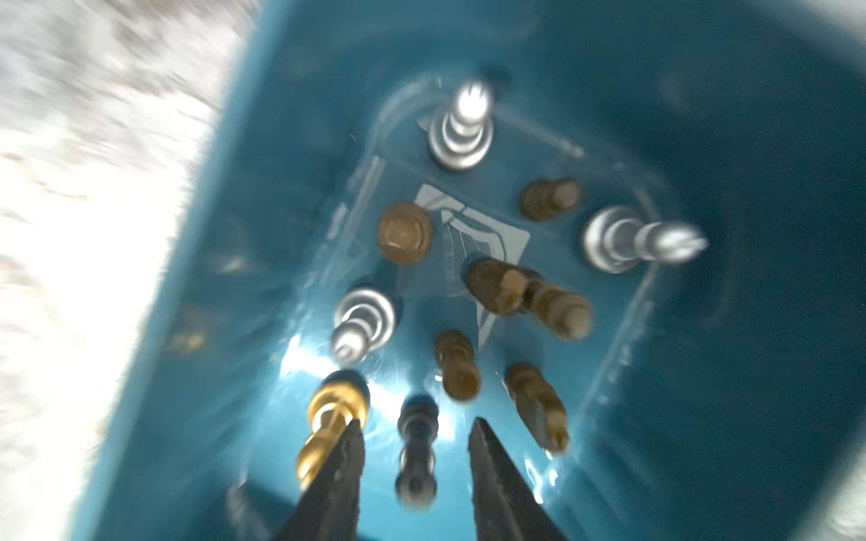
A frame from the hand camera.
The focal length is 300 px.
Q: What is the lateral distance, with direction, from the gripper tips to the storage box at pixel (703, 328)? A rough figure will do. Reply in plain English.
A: I need to move sideways to line up with the storage box at pixel (703, 328), and the move is 11 cm right.
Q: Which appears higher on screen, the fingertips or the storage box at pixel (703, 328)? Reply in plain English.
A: The storage box at pixel (703, 328) is higher in the camera image.
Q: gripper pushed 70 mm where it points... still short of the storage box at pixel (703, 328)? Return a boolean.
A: false
